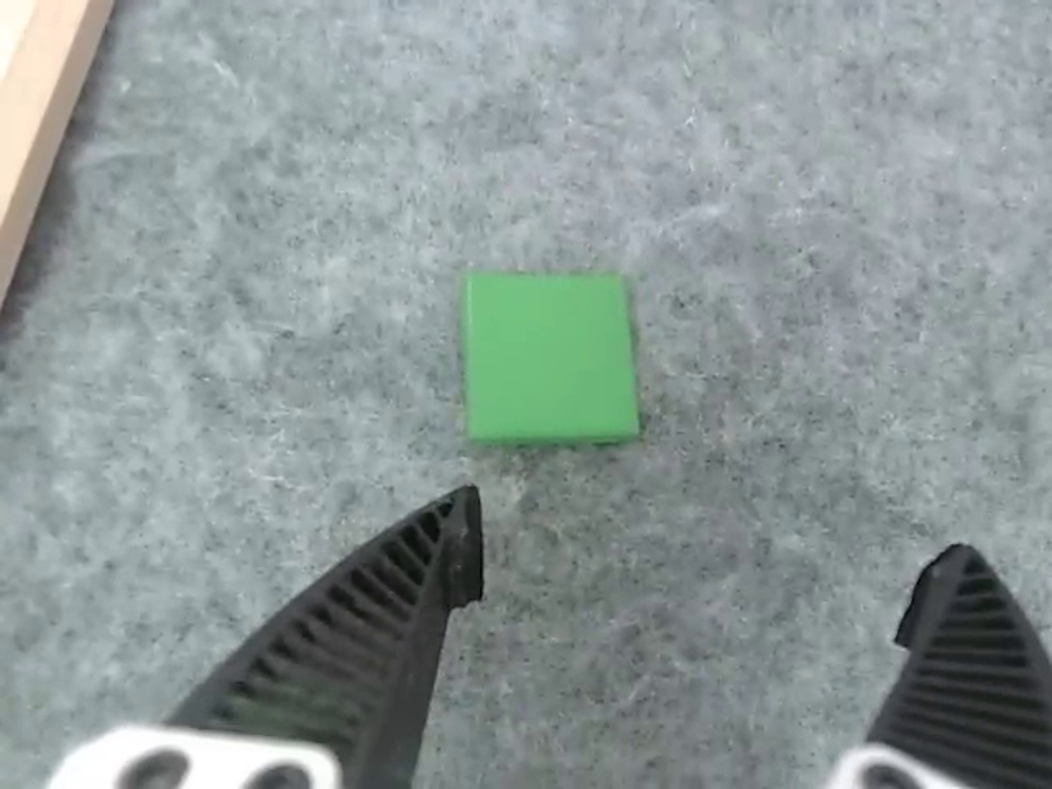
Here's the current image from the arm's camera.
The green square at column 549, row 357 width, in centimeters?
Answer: 4 cm
